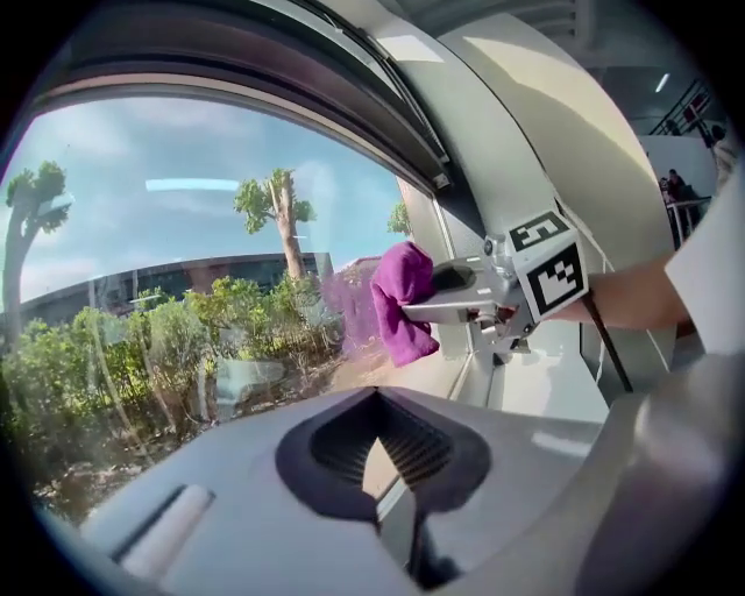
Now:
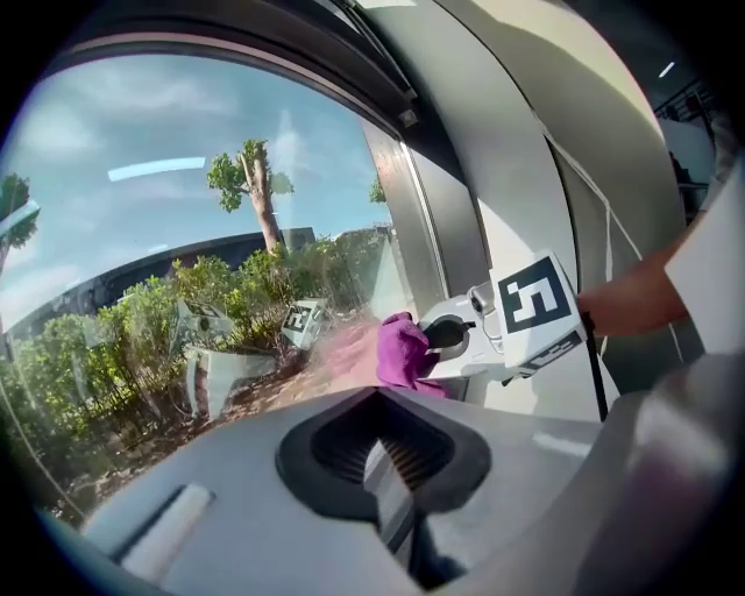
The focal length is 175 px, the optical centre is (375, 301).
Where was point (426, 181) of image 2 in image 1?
[453, 235]
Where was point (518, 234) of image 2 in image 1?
hidden
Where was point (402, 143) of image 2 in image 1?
[434, 202]
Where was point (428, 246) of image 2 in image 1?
hidden
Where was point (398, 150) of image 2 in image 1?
[430, 206]
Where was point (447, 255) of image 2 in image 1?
hidden
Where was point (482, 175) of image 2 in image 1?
[500, 231]
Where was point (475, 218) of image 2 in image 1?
hidden
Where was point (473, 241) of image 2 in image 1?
hidden
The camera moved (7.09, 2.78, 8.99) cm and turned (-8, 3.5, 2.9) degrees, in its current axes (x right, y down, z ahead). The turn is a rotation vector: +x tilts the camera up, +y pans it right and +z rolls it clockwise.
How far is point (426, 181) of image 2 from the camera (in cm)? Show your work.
Match in image 1: (453, 235)
Lens distortion: too large to triangulate
Depth by eye ~ 41.0 cm
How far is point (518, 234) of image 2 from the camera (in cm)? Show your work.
Match in image 1: hidden, so can't triangulate
Depth by eye ~ 37.2 cm
